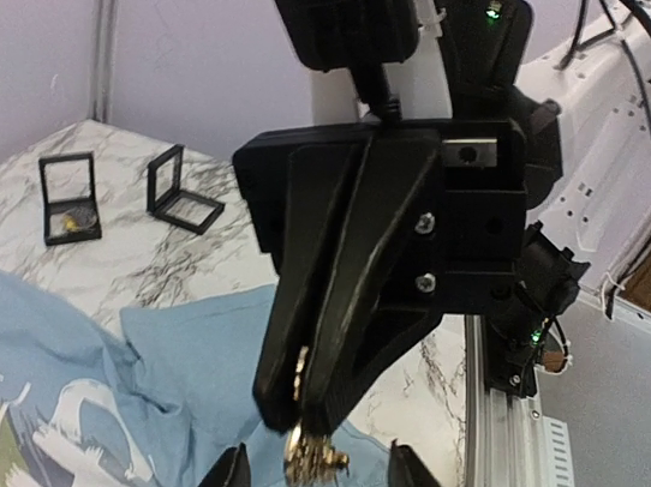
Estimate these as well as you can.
What's the spacing between the jaw tips and the light blue T-shirt at (65,430), in inches? Tell me briefly. Answer: 10.0 inches from the fingertips.
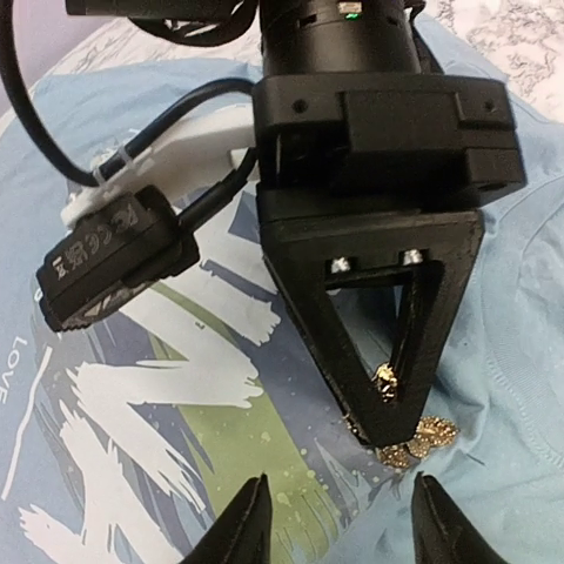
What's the spacing between the jaw tips and the light blue T-shirt at (109,437), in inches? Tell me briefly. Answer: 5.4 inches from the fingertips.
